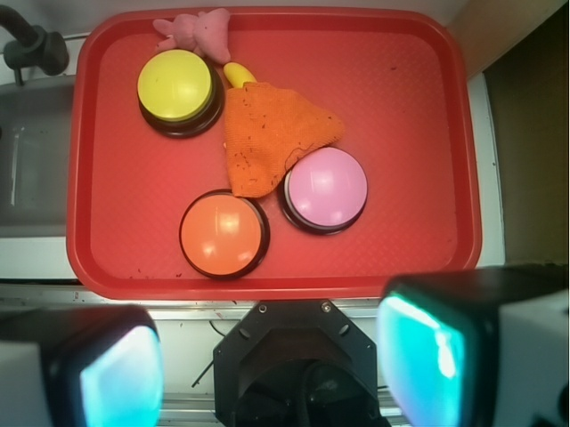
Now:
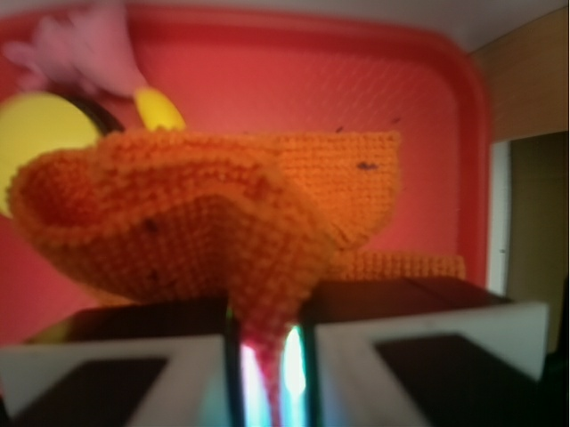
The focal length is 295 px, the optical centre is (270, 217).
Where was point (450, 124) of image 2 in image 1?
[435, 71]
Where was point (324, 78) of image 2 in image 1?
[342, 45]
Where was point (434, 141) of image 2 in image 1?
[423, 82]
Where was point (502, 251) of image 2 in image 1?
[494, 164]
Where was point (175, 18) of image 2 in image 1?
[250, 15]
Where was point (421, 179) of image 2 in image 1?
[416, 107]
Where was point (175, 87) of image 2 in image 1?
[249, 54]
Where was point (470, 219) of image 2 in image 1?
[457, 131]
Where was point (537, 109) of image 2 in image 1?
[485, 42]
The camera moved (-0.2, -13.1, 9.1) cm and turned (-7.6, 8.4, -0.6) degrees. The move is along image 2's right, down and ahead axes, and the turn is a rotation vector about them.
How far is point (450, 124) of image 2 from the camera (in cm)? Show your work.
Same point in image 1: (435, 71)
Lens distortion: too large to triangulate
Estimated depth: about 22.5 cm
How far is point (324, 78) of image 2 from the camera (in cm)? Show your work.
Same point in image 1: (342, 45)
Lens distortion: too large to triangulate
Estimated depth: about 20.6 cm
